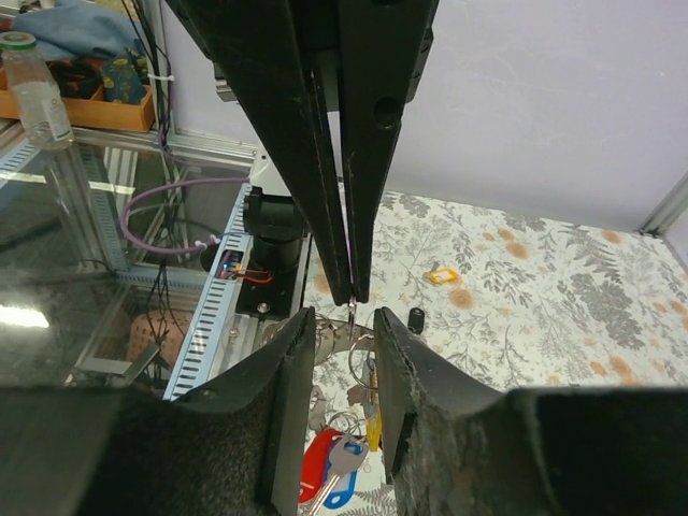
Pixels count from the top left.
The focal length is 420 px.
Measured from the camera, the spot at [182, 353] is 490 millimeters away.
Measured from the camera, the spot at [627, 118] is 743 millimeters away.
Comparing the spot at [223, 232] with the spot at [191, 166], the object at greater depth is the spot at [191, 166].
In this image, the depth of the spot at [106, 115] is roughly 735 millimeters.
